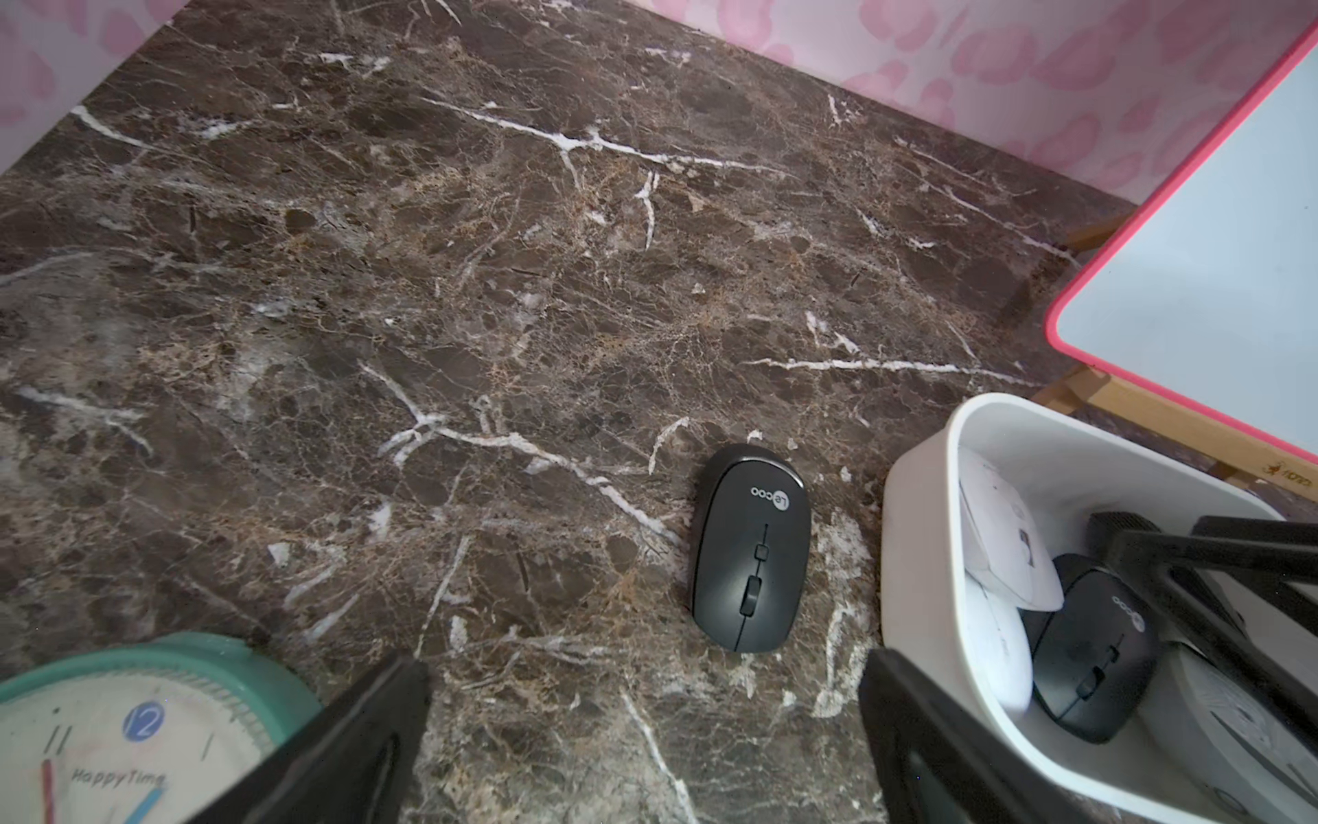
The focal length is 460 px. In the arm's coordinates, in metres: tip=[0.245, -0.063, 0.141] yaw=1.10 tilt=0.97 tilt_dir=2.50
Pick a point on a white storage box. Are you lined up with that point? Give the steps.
White storage box: at (919, 571)
Spot straight below the gripper: (573, 669)
Gap right in the image ≈ 0.155 m
Gap up in the image ≈ 0.037 m
Image right, in the arm's axes = (cos(yaw), sin(yaw)) = (cos(1.10), sin(1.10)) = (0.454, 0.891)
Image up, in the arm's axes = (-sin(yaw), cos(yaw)) = (-0.891, 0.454)
Move = gap right × image right + gap up × image up = 0.155 × (0.454, 0.891) + 0.037 × (-0.891, 0.454) = (0.037, 0.155) m
Goal = tip + move = (0.245, -0.063) + (0.037, 0.155) = (0.282, 0.092) m
Length of the move = √(0.037² + 0.155²) = 0.159 m
Lined up (within 0.02 m)? 0.159 ≥ 0.02, so no
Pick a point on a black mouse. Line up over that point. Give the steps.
Black mouse: at (749, 548)
Spot straight below the gripper: (573, 669)
Gap right in the image ≈ 0.077 m
Gap up in the image ≈ 0.047 m
Image right, in the arm's axes = (cos(yaw), sin(yaw)) = (cos(1.10), sin(1.10)) = (0.454, 0.891)
Image up, in the arm's axes = (-sin(yaw), cos(yaw)) = (-0.891, 0.454)
Move = gap right × image right + gap up × image up = 0.077 × (0.454, 0.891) + 0.047 × (-0.891, 0.454) = (-0.007, 0.090) m
Goal = tip + move = (0.245, -0.063) + (-0.007, 0.090) = (0.238, 0.027) m
Length of the move = √((-0.007)² + 0.090²) = 0.090 m
Lined up already (within 0.02 m)? 0.090 ≥ 0.02, so no
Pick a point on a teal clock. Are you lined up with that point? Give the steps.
Teal clock: at (122, 722)
Spot straight below the gripper: (573, 669)
Gap right in the image ≈ -0.144 m
Gap up in the image ≈ -0.014 m
Image right, in the arm's axes = (cos(yaw), sin(yaw)) = (cos(1.10), sin(1.10)) = (0.454, 0.891)
Image up, in the arm's axes = (-sin(yaw), cos(yaw)) = (-0.891, 0.454)
Move = gap right × image right + gap up × image up = -0.144 × (0.454, 0.891) + (-0.014) × (-0.891, 0.454) = (-0.053, -0.135) m
Goal = tip + move = (0.245, -0.063) + (-0.053, -0.135) = (0.192, -0.198) m
Length of the move = √((-0.053)² + (-0.135)²) = 0.145 m
Lined up (within 0.02 m)? 0.145 ≥ 0.02, so no
